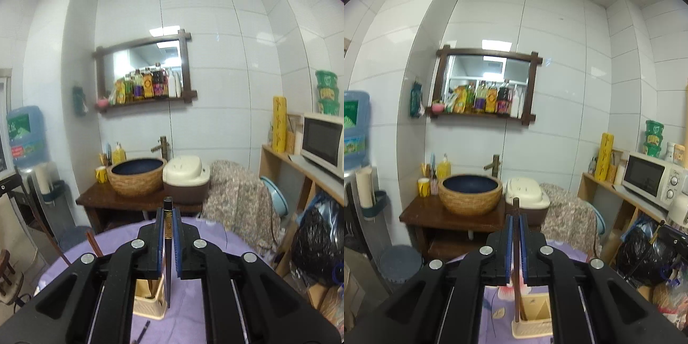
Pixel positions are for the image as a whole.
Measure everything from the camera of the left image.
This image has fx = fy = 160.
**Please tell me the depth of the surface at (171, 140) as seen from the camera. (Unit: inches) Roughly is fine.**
about 47 inches

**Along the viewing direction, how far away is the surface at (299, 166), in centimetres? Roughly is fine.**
about 63 centimetres

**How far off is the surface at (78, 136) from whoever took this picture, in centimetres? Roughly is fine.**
about 96 centimetres

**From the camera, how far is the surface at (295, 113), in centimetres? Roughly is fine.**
about 75 centimetres

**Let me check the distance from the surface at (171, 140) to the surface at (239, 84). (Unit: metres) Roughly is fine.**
about 0.66 metres

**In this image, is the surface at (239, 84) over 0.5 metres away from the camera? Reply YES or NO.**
YES

